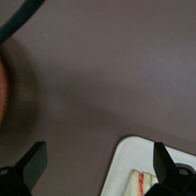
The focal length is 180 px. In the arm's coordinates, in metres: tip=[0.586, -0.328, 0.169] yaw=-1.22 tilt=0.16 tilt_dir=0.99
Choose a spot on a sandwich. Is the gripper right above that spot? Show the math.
Sandwich: pixel (140, 182)
Where the gripper would land: (116, 111)
Error right in the image ≈ 0.043 m
Error up in the image ≈ -0.130 m
Image right, in the arm's axes = (cos(yaw), sin(yaw)) = (cos(-1.22), sin(-1.22)) = (0.344, -0.939)
Image up, in the arm's axes = (-sin(yaw), cos(yaw)) = (0.939, 0.344)
Move = error right × image right + error up × image up = 0.043 × (0.344, -0.939) + (-0.130) × (0.939, 0.344) = (-0.107, -0.085) m
Goal = tip + move = (0.586, -0.328) + (-0.107, -0.085) = (0.479, -0.413) m
Length of the move = √((-0.107)² + (-0.085)²) = 0.137 m
Lined up (within 0.02 m)? 0.137 ≥ 0.02, so no
